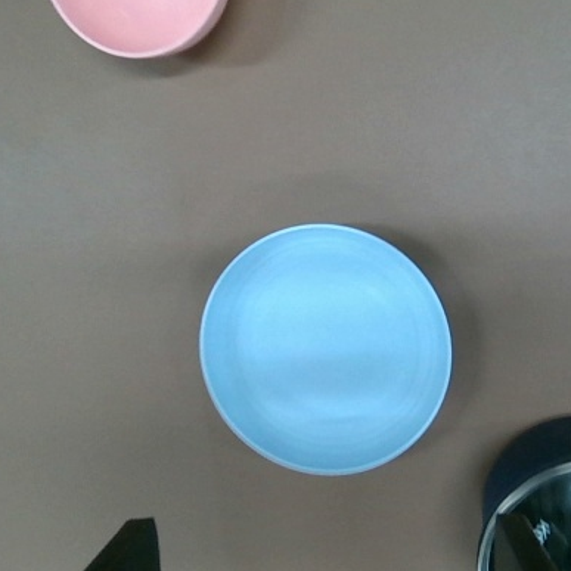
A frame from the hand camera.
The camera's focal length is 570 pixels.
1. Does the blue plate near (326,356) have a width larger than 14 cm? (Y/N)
Y
